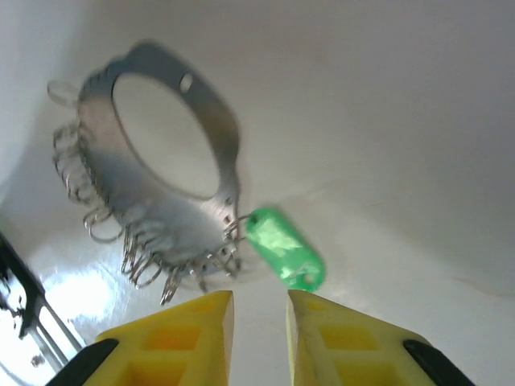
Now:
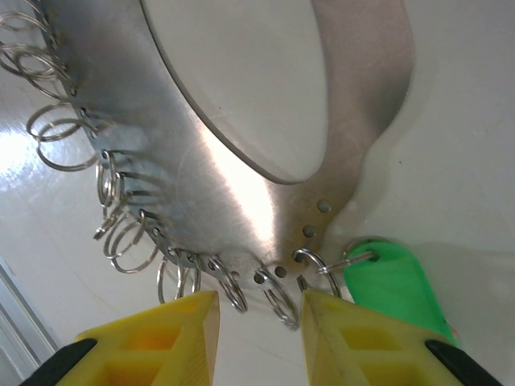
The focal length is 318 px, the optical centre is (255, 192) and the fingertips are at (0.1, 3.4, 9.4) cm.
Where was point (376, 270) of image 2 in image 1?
[262, 230]
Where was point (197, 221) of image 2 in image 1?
[179, 243]
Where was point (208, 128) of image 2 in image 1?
[172, 190]
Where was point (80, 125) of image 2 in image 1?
[111, 213]
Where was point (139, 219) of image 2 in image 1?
[150, 257]
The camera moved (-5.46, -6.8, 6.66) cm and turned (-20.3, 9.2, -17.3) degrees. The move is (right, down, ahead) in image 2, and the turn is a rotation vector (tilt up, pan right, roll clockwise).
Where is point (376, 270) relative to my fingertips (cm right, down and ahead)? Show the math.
Same point in image 1: (262, 230)
Lens distortion: small
Without the rotation = (262, 230) rotated by (20.3, -9.2, 17.3) degrees = (216, 109)
Shift in y = 109 − 270 = -161 px
Pixels from centre = 109 − 192 = -83 px
Depth = (focal length × move down − pixels from centre × move ahead) ÷ shift = (318 × (-6.8) − (-83) × 6.66) ÷ (-161) = (-2162.4 − (-552.78)) ÷ (-161) = -1609.62 ÷ (-161) = 10.0 cm
Right of the camera = (x − centre x) × depth ÷ focal length = (376 − 255) × 10.0 ÷ 318 = 3.8 cm
Down from the camera = (y − centre y) × depth ÷ focal length = (270 − 192) × 10.0 ÷ 318 = 2.5 cm
Offset = (right, down, depth) − fingertips = (3.8, 2.5, 10.0) − (0.1, 3.4, 9.4) = (3.7, -0.9, 0.6) cm
Between the fingers? maybe
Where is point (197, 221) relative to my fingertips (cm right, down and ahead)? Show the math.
Same point in image 1: (179, 243)
Lens distortion: small
Without the rotation = (179, 243) rotated by (20.3, -9.2, 17.3) degrees = (125, 95)
Shift in y = 95 − 221 = -126 px
Pixels from centre = 95 − 192 = -97 px
Depth = (focal length × move down − pixels from centre × move ahead) ÷ shift = (318 × (-6.8) − (-97) × 6.66) ÷ (-126) = (-2162.4 − (-646.02)) ÷ (-126) = -1516.38 ÷ (-126) = 12.0 cm
Right of the camera = (x − centre x) × depth ÷ focal length = (197 − 255) × 12.0 ÷ 318 = -2.2 cm
Down from the camera = (y − centre y) × depth ÷ focal length = (221 − 192) × 12.0 ÷ 318 = 1.1 cm
Offset = (right, down, depth) − fingertips = (-2.2, 1.1, 12.0) − (0.1, 3.4, 9.4) = (-2.3, -2.3, 2.6) cm
Between the fingers? no
